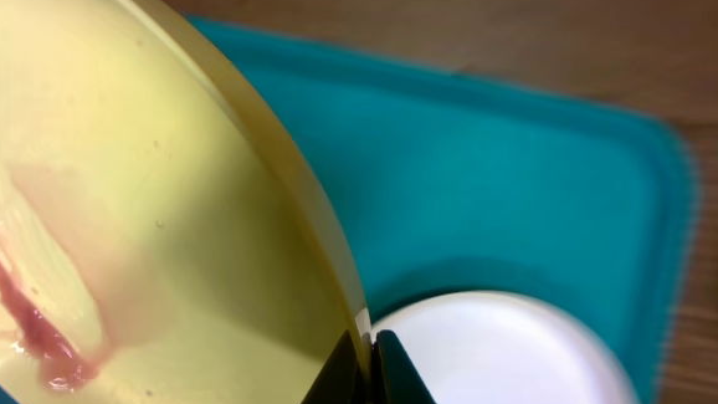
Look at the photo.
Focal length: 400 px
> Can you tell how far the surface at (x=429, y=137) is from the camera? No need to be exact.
Approximately 24 cm.
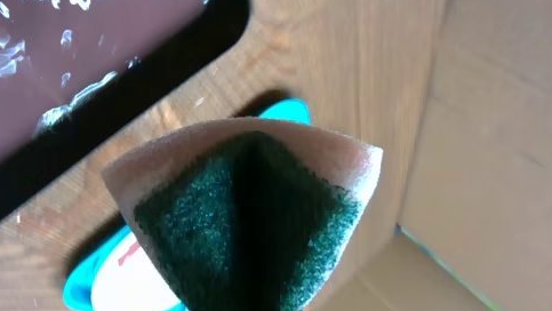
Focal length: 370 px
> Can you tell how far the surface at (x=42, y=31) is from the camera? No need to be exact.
Approximately 19 cm.
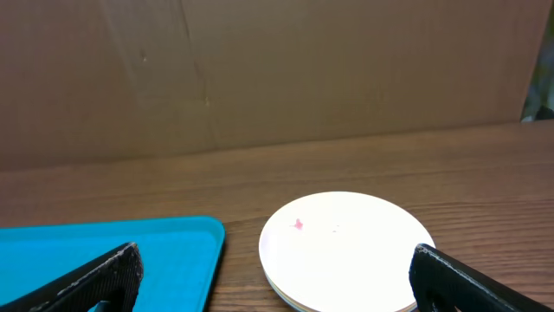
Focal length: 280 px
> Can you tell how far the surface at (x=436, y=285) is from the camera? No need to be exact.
Approximately 8 cm.
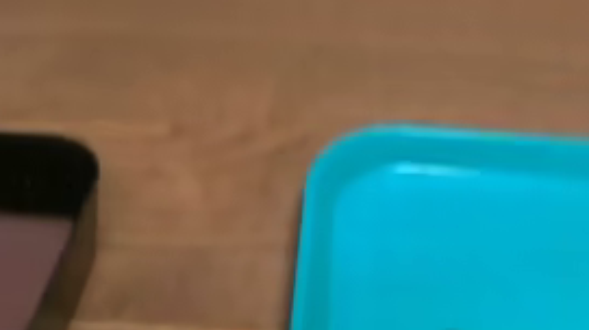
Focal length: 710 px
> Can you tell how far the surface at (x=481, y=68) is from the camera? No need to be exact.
Approximately 42 cm.
